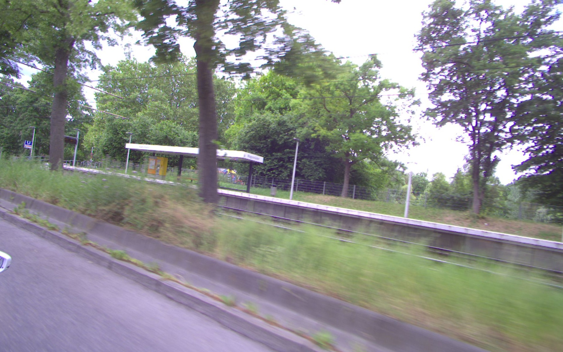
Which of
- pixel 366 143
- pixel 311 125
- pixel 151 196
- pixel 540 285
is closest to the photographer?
pixel 151 196

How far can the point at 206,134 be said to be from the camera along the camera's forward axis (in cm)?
646

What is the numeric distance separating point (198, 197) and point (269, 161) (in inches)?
789

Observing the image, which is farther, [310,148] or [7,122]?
[7,122]

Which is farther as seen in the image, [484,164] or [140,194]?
[484,164]

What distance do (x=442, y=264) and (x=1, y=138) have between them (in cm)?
6413

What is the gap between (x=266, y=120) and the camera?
24.6 meters

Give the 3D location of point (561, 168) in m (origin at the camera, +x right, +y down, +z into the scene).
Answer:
(16.30, -0.89, 16.92)

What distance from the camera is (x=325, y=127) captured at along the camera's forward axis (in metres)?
24.0

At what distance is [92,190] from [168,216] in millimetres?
2239

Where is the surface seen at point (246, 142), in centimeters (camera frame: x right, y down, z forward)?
(-349, -383, 2756)

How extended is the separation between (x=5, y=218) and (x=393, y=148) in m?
25.2

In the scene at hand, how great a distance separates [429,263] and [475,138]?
11.2 meters

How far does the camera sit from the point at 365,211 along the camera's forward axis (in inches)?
657

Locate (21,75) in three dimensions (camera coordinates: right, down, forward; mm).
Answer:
(-13144, -5258, 14571)

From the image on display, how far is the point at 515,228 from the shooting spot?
15799mm

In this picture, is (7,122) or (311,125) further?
(7,122)

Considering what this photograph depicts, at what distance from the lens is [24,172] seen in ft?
25.7

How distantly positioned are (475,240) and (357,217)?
536 cm

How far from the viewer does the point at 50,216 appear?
19.3 feet

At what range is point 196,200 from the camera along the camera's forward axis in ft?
20.2

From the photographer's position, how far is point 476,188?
17217mm

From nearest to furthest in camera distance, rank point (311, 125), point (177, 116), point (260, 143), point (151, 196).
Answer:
point (151, 196)
point (311, 125)
point (260, 143)
point (177, 116)
